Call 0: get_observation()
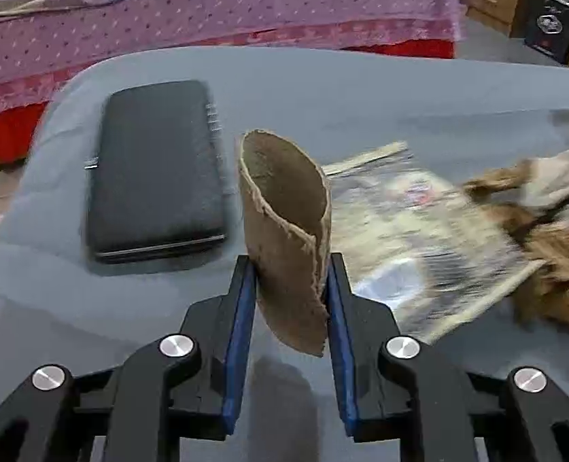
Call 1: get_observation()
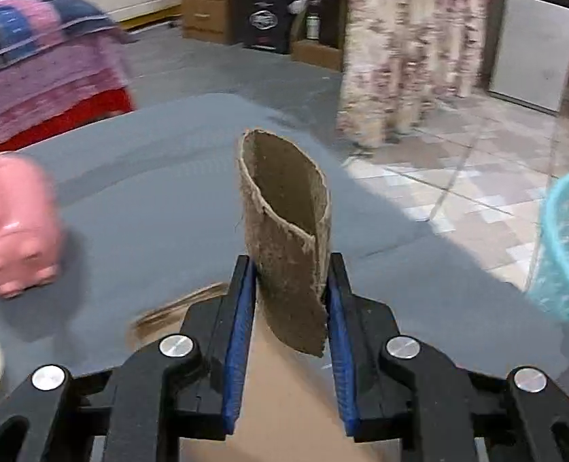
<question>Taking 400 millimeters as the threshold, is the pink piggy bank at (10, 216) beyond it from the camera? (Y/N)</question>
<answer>N</answer>
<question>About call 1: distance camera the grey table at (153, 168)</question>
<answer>348 millimeters</answer>
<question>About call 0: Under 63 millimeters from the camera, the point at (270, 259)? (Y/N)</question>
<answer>N</answer>
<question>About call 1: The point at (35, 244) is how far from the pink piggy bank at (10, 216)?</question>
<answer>24 millimeters</answer>
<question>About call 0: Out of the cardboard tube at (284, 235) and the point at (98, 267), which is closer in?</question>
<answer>the cardboard tube at (284, 235)</answer>
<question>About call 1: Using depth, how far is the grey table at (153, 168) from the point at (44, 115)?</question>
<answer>908 millimeters</answer>
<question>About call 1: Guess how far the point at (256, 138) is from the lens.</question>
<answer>116 millimeters</answer>
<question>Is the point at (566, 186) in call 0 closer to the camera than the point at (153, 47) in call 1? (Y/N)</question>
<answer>Y</answer>
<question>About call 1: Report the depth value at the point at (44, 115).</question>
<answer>1011 millimeters</answer>
